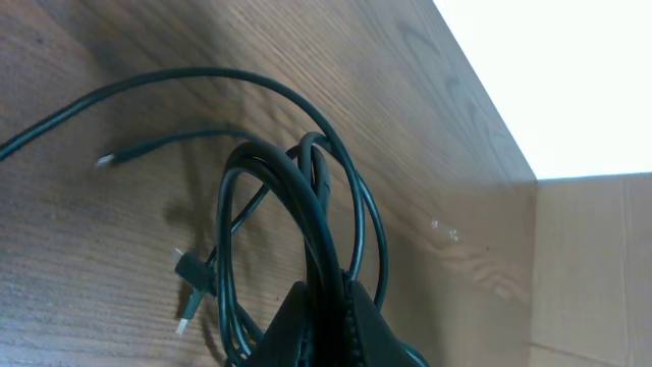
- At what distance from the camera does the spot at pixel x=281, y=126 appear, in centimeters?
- 26.3 cm
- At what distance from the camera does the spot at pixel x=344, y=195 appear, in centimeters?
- 31.4 cm
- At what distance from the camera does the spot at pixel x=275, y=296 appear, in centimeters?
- 24.9 cm
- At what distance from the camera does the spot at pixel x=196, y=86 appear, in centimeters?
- 21.4 cm
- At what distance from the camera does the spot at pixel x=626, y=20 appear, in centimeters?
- 45.1 cm
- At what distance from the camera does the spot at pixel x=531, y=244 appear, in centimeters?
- 80.8 cm
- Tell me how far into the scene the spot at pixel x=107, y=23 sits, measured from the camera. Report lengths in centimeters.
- 17.9 cm
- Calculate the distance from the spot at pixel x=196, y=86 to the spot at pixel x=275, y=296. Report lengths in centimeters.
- 15.9 cm
